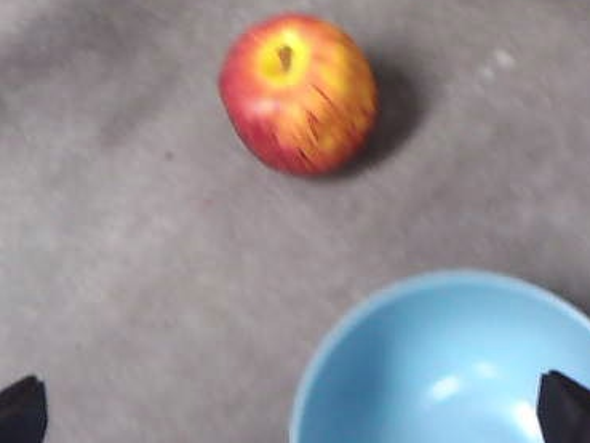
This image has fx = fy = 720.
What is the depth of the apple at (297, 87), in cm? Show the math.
True span ~ 7.8 cm
Edge pixels: (264, 21), (337, 167)
Apparent span = sqrt((337 - 264)**2 + (167 - 21)**2) = 163 px
Distance from the camera = focal length * true span / apparent span = 720 * 7.8 / 163 = 34.5 cm
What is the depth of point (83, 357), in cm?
37.0
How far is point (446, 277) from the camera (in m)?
0.270
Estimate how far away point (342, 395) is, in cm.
27.6
